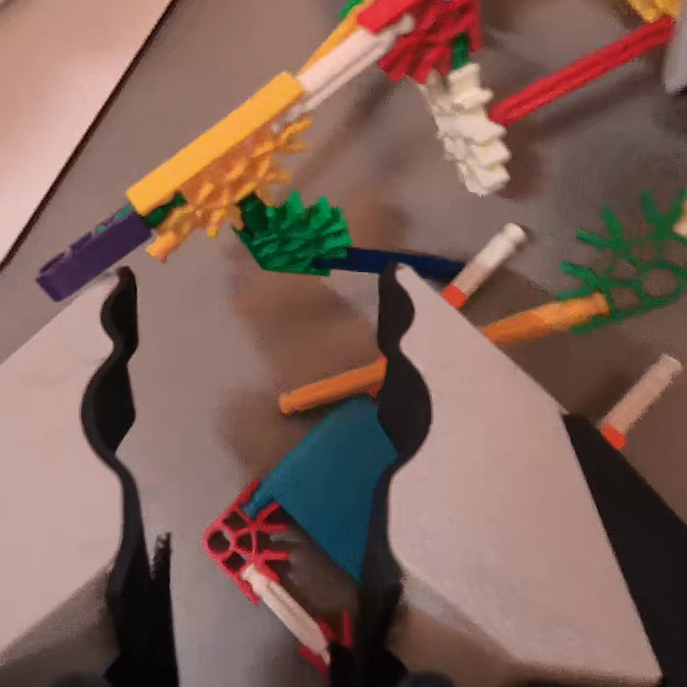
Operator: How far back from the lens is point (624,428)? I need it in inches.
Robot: It's 7 in away.
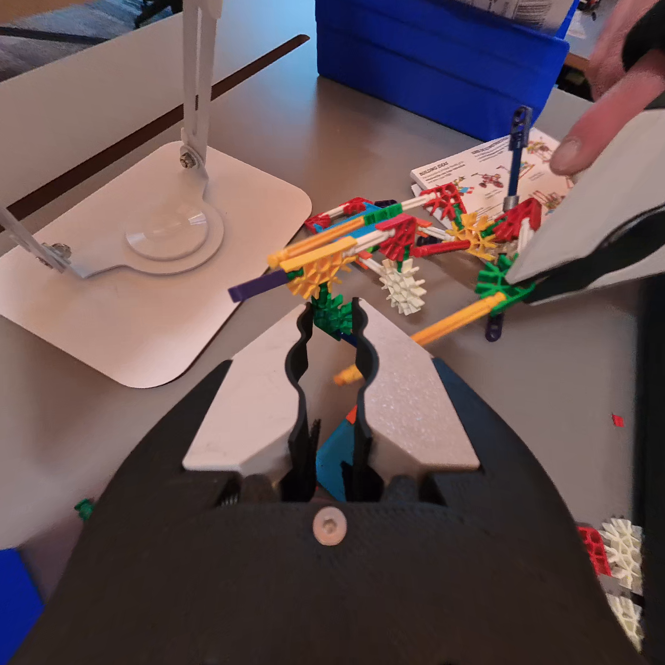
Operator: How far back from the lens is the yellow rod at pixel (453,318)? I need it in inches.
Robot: It's 5 in away.
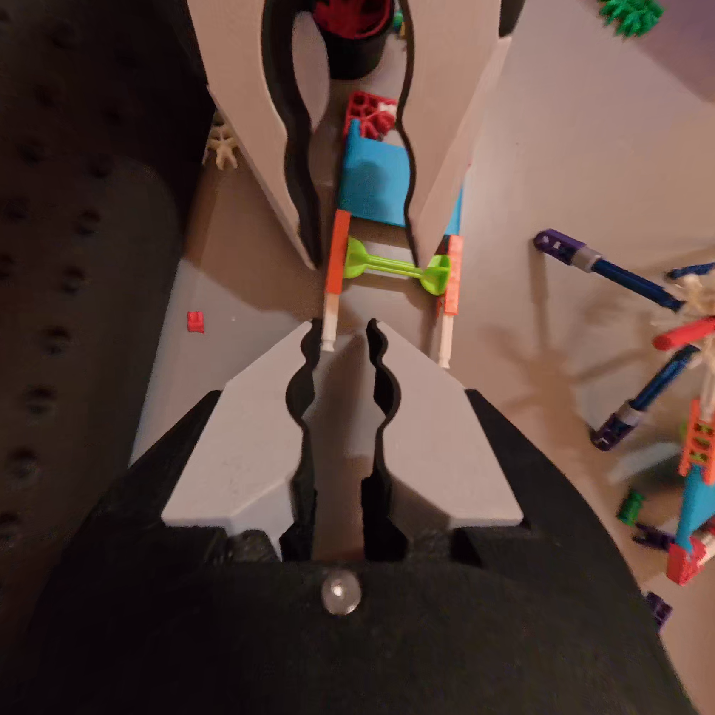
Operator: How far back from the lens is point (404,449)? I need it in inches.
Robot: It's 3 in away.
